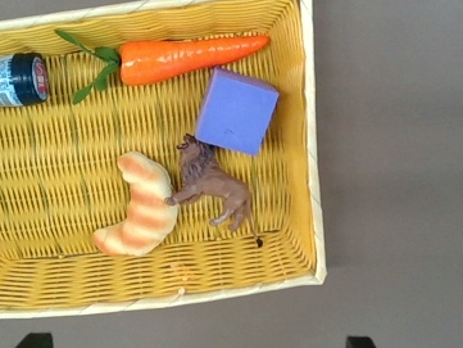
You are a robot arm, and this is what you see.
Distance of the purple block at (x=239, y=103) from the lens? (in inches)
17.5
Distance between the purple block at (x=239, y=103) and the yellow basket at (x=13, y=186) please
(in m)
0.263
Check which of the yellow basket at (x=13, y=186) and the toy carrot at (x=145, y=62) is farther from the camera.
yellow basket
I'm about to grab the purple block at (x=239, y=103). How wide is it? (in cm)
6.1
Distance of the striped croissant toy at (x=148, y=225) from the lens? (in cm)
50.7
